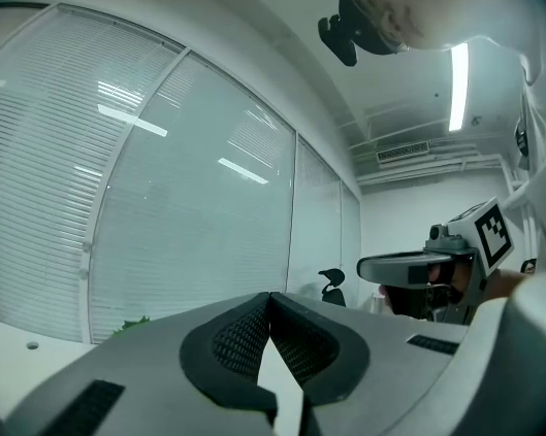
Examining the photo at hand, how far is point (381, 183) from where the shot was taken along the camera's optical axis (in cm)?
291.0

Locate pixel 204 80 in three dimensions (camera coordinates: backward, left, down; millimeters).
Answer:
(-734, 416, -857)

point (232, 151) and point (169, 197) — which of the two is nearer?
point (169, 197)

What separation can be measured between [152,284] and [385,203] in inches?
141.83

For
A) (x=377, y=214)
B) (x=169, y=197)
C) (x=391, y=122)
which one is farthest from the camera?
(x=377, y=214)

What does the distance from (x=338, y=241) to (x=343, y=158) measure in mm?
1409

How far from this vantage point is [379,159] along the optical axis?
2.344 m

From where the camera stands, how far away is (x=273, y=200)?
1.076m

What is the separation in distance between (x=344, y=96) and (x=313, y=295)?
8.559ft

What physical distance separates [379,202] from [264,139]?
9.329 feet

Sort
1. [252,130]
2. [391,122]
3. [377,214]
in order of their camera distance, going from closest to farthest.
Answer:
[252,130] → [391,122] → [377,214]

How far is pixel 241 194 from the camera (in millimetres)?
886

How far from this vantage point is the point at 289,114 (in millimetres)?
1327

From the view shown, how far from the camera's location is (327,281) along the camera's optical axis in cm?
158.9

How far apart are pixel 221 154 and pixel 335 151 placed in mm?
1920

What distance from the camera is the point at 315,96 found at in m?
1.883

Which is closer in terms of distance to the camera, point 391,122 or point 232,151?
point 232,151

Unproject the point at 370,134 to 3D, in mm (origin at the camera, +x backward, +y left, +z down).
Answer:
(-2287, -1692, -1454)

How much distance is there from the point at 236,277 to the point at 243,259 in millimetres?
109

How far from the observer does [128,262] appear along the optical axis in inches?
17.83

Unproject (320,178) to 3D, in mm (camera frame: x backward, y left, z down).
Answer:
(-1663, -526, -434)

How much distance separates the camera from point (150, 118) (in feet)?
1.738

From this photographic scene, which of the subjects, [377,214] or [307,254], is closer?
[307,254]
